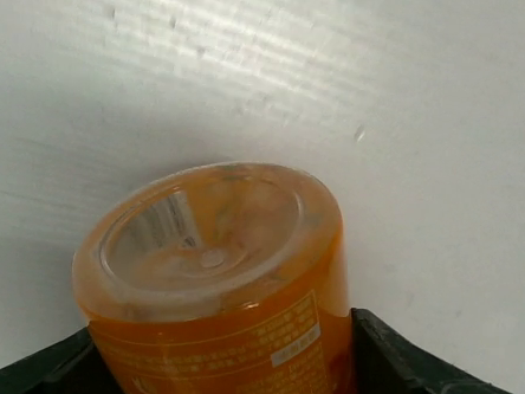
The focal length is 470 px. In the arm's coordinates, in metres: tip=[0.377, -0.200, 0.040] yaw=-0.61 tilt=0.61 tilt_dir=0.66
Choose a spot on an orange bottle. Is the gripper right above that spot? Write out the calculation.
Orange bottle: at (209, 278)
Spot straight below the gripper: (246, 317)
Gap right in the image ≈ -0.014 m
Gap up in the image ≈ 0.025 m
Image right, in the arm's axes = (cos(yaw), sin(yaw)) = (cos(-0.61), sin(-0.61)) = (0.820, -0.573)
Image up, in the arm's axes = (-sin(yaw), cos(yaw)) = (0.573, 0.820)
Move = gap right * image right + gap up * image up = -0.014 * (0.820, -0.573) + 0.025 * (0.573, 0.820) = (0.003, 0.029) m
New position = tip + move = (0.377, -0.200) + (0.003, 0.029) = (0.380, -0.171) m
Distance to move = sqrt(0.003^2 + 0.029^2) = 0.029 m
Lined up (within 0.02 m)? 0.029 >= 0.02, so no
